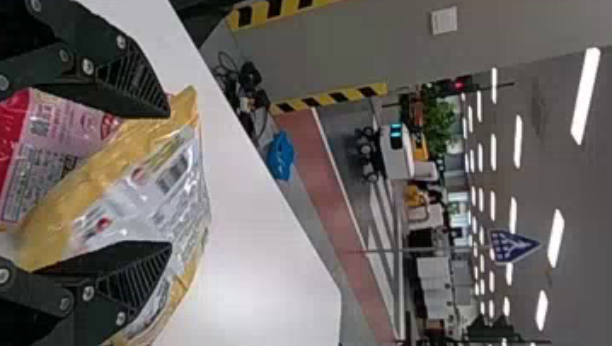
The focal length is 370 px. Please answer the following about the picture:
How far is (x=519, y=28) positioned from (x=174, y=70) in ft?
6.63

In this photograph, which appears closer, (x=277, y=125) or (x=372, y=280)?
(x=277, y=125)

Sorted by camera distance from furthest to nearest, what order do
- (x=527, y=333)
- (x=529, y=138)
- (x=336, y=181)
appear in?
(x=527, y=333), (x=529, y=138), (x=336, y=181)

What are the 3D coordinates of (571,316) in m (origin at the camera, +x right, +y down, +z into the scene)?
(4.033, 2.179, 5.704)

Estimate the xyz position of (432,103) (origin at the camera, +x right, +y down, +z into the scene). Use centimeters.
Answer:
(305.6, -169.9, 912.5)

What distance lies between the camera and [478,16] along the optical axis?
76.80 inches

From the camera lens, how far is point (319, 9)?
2077 millimetres

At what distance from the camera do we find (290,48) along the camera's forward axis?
88.37 inches

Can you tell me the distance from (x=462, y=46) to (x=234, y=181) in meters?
1.86

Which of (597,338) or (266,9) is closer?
(266,9)

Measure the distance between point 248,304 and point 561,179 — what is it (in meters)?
5.97

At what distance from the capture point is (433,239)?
1012.1cm

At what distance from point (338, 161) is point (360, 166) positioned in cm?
127.3

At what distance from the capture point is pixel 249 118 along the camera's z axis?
84.73 inches

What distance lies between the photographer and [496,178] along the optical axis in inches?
380.33

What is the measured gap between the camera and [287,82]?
2384 mm

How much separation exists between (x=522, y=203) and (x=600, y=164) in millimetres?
3735

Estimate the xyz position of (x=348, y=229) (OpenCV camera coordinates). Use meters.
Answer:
(0.500, 0.668, 4.405)

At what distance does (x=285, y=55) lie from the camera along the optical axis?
228.1 centimetres

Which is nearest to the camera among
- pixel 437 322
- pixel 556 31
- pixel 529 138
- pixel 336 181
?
pixel 556 31

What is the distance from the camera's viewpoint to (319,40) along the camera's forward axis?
7.164 ft

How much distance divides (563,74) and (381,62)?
155.54 inches

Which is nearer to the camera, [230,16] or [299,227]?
[299,227]
